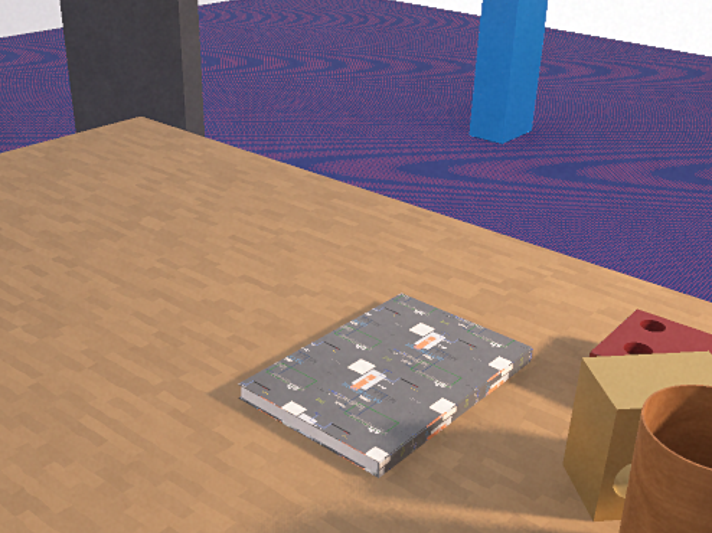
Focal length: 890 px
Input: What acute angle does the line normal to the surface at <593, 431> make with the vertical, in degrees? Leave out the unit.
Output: 90
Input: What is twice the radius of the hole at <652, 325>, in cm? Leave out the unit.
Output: 2.3
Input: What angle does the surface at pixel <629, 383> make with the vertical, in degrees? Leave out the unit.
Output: 90
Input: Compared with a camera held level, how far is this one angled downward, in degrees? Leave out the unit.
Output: 26
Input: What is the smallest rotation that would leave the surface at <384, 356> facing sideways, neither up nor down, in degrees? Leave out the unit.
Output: 90
